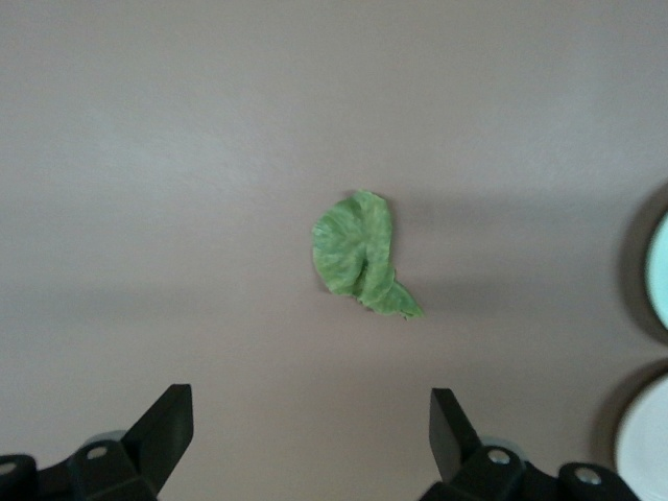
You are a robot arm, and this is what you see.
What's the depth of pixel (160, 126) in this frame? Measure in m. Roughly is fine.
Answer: 0.38 metres
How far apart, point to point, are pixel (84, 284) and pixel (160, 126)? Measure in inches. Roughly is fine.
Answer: 7 inches
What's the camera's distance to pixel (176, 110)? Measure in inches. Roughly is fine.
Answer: 15 inches
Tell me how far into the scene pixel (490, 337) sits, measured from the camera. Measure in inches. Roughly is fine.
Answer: 17 inches
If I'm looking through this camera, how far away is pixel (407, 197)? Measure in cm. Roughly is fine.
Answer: 40 centimetres
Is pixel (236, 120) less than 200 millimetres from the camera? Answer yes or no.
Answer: no
